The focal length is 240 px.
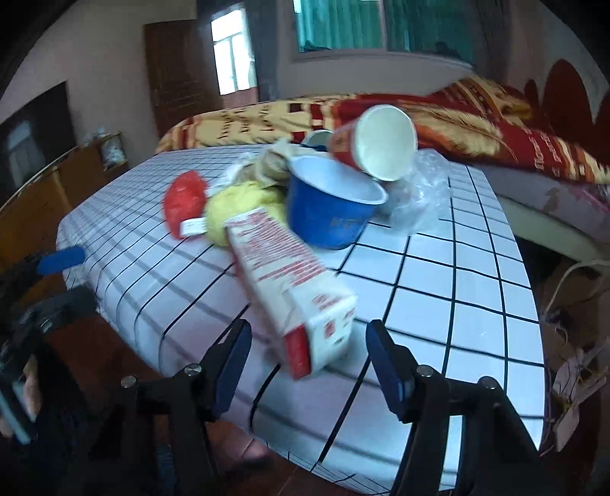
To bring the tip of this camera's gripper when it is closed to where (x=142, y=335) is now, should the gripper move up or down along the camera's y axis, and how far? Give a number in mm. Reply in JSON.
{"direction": "down", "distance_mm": 25}

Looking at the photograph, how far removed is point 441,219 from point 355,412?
0.215m

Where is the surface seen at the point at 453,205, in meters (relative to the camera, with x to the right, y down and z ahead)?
(0.185, -0.074, 0.248)

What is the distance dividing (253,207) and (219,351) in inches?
5.90

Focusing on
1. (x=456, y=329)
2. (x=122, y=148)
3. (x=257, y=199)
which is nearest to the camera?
(x=456, y=329)

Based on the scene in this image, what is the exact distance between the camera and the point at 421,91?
131.8 centimetres

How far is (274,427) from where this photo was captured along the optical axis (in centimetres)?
10.4

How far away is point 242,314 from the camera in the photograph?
0.161 metres

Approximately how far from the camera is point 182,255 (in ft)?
0.745

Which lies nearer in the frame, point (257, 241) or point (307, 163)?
point (257, 241)

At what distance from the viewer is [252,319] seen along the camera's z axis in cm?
15.6

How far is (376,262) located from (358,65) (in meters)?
2.086

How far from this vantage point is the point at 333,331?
0.330 ft

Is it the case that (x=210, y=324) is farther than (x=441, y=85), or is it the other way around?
(x=441, y=85)

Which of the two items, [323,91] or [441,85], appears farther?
[323,91]

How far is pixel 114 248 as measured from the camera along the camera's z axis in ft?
0.857

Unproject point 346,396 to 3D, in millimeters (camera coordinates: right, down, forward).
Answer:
(21, 70, 109)

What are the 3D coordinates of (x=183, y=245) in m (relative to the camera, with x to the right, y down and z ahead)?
(-0.141, -0.020, 0.240)

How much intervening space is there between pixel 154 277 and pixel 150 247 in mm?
73

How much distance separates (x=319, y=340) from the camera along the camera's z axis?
98 mm

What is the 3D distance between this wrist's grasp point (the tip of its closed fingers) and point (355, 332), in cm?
3.1

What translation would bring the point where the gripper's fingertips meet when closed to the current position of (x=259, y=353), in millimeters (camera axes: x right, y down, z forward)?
(-31, 19, 6)

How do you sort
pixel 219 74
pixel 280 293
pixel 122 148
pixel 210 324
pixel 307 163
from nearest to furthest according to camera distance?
pixel 280 293 < pixel 210 324 < pixel 307 163 < pixel 122 148 < pixel 219 74

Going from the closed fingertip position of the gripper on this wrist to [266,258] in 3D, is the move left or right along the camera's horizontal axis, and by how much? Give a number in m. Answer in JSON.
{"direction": "left", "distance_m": 0.022}

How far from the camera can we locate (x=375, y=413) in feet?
0.324

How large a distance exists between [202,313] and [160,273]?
8.7 cm

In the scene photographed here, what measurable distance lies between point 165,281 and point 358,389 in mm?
192
